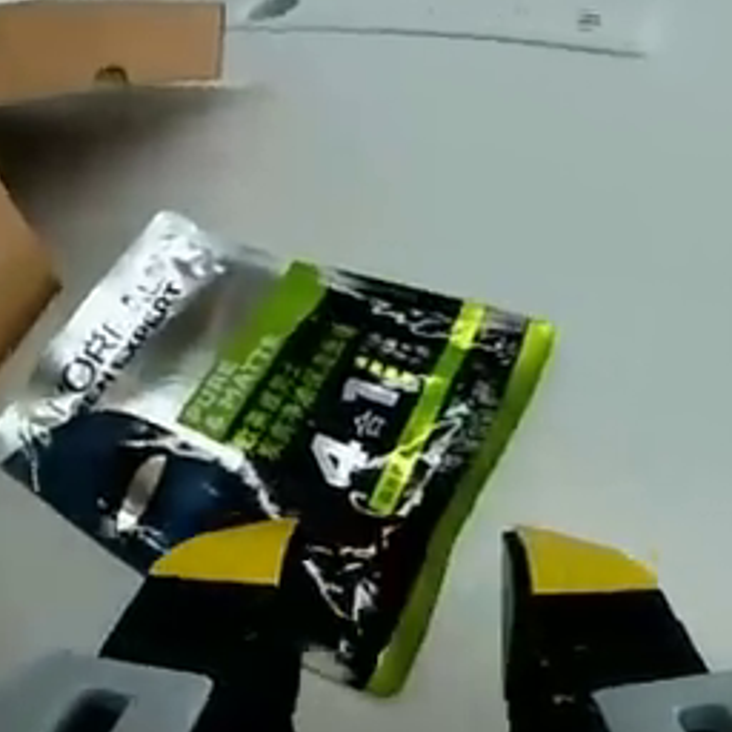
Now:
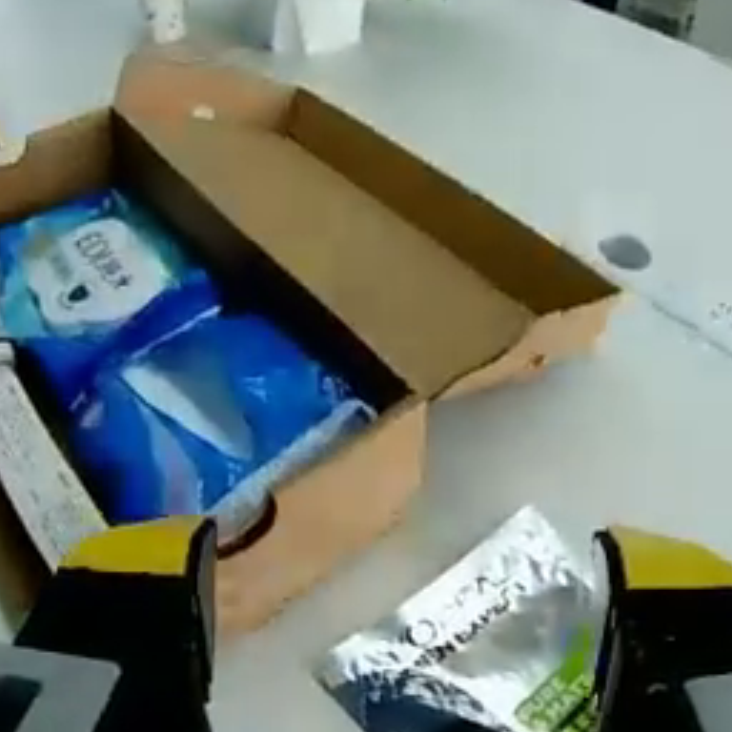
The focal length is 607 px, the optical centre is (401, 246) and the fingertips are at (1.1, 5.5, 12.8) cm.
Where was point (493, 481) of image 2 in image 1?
[136, 216]
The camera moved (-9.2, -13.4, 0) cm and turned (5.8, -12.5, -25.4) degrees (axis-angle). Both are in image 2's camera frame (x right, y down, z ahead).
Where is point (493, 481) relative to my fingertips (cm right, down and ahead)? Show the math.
Match in image 1: (136, 216)
Lens distortion: too large to triangulate
Depth ≈ 26.9 cm
Right of the camera ≈ 4.3 cm
Down from the camera ≈ 11.1 cm
Offset = (right, down, depth) - fingertips = (4.3, 11.1, 26.9) - (1.1, 5.5, 12.8) = (3.2, 5.6, 14.1) cm
Between the fingers? no
